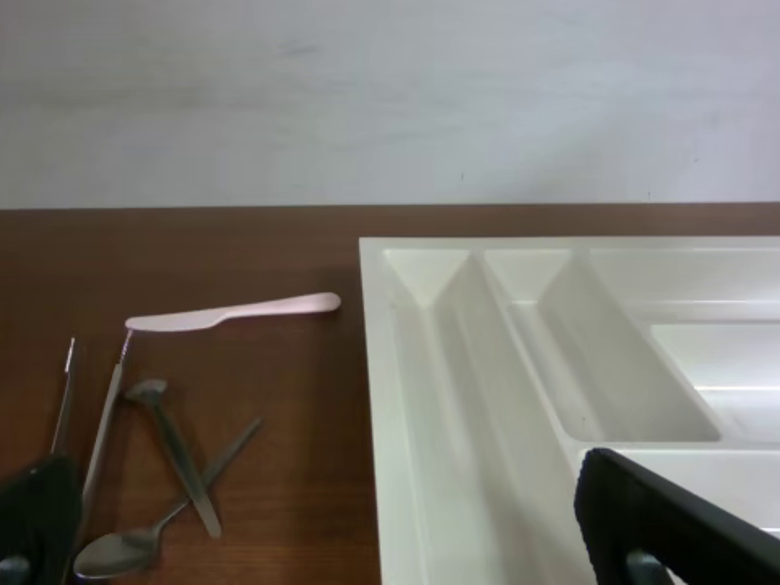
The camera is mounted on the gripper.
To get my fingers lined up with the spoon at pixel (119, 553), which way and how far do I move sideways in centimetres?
Left 11 centimeters
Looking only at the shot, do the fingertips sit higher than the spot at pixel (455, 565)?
Yes
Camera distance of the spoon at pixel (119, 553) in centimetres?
Approx. 26 centimeters
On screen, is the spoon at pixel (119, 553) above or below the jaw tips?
Below
